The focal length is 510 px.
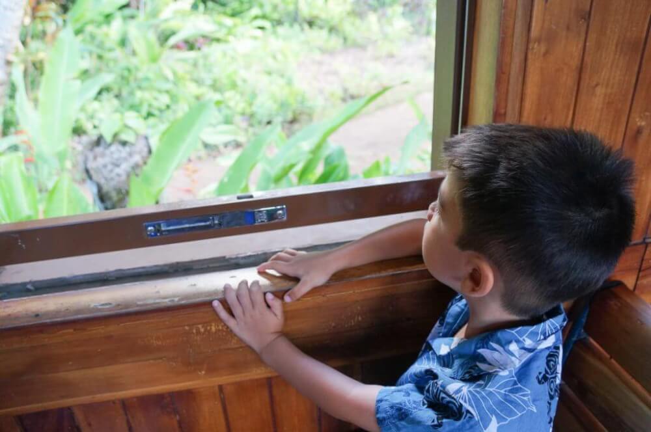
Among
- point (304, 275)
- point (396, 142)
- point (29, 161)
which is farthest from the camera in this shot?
point (396, 142)

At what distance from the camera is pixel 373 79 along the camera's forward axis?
438cm

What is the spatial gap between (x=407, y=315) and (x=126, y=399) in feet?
1.60

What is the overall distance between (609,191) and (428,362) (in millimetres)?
331

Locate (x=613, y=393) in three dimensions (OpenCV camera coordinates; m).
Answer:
(0.47, 0.29, 0.83)

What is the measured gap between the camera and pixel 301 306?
0.78m

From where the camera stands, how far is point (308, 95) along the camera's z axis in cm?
408

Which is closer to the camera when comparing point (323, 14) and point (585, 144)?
point (585, 144)

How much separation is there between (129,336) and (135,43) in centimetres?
261

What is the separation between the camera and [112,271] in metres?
0.83

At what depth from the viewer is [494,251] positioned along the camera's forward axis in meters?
0.58

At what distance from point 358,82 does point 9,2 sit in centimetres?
329

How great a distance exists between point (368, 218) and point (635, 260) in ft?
1.68

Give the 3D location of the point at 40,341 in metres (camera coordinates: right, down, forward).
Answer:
(-0.41, 0.18, 0.74)

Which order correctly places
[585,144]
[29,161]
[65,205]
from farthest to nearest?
[29,161]
[65,205]
[585,144]

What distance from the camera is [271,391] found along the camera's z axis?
88 cm

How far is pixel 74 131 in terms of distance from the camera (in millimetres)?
2809

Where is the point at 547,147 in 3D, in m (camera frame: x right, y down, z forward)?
(0.25, -0.08, 0.56)

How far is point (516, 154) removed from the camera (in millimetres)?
563

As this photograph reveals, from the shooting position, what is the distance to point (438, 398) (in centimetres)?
61

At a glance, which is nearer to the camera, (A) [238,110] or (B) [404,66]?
(A) [238,110]

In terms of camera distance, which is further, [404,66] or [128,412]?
[404,66]

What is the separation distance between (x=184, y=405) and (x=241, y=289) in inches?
11.0
